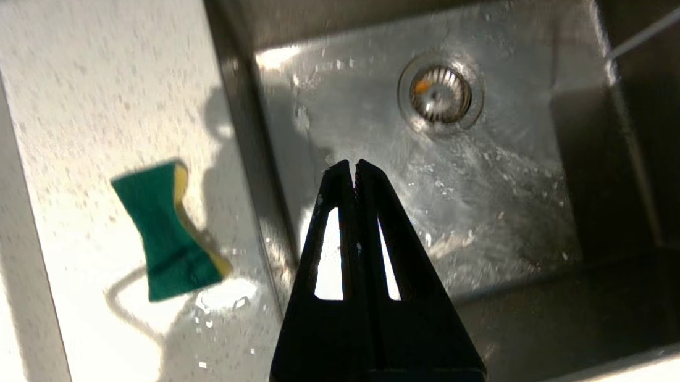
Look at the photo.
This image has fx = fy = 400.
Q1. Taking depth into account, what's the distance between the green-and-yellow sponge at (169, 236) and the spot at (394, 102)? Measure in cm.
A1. 36.4

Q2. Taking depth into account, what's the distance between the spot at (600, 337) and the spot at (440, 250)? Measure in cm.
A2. 19.8

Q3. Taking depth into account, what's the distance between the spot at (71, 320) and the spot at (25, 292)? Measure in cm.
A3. 3.6

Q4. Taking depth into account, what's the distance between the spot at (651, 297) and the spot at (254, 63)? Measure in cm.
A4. 52.3

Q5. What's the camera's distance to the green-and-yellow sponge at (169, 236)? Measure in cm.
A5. 27.5

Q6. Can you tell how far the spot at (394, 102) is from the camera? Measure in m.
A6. 0.543

